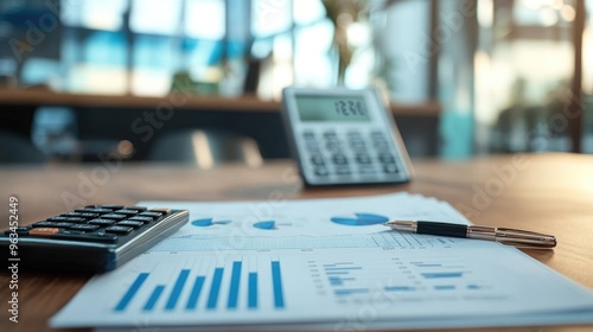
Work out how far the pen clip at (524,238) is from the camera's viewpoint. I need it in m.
0.566 metres.
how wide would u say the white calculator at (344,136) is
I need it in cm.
12.8 centimetres.
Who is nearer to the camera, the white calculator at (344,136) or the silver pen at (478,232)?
The silver pen.
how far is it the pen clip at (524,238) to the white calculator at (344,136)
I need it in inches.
16.9 inches.
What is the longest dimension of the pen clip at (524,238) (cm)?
4.1 centimetres.
